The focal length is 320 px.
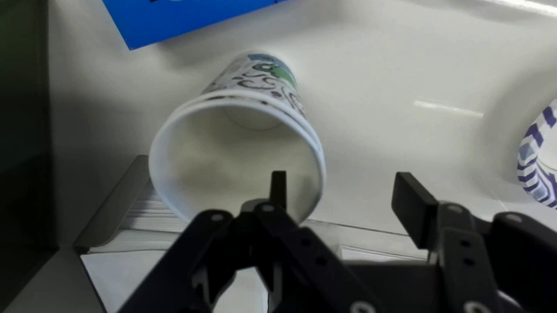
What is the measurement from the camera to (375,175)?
0.316 metres

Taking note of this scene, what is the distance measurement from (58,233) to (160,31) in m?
0.314

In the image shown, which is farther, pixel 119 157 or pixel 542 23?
pixel 119 157

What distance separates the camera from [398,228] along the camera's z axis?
1.163 feet

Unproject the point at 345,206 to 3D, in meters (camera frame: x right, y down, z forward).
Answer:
(0.071, 0.054, 0.342)

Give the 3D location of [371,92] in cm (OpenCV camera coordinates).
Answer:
(7.8, -5.4, 26.7)

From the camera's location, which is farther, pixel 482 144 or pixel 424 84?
pixel 482 144

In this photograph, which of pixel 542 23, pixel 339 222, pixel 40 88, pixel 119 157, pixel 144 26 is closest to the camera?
pixel 144 26

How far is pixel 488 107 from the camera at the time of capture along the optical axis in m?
0.268

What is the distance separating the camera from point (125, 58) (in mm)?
262

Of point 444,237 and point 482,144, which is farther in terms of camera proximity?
point 482,144

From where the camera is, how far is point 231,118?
0.262m

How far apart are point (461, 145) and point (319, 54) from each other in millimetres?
157

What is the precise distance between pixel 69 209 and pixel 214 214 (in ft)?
1.089

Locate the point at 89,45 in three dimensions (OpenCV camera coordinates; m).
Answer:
(-0.151, -0.089, 0.257)

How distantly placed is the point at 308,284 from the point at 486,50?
9.77 inches

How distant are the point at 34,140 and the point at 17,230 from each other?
106 mm

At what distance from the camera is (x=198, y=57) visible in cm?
25.8

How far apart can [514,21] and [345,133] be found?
146 mm

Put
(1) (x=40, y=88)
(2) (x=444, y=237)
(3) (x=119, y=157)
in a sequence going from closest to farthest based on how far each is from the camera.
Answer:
(2) (x=444, y=237) → (1) (x=40, y=88) → (3) (x=119, y=157)

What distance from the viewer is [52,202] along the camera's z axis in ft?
1.173

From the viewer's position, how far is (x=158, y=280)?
86 millimetres

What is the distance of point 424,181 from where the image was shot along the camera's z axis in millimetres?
317
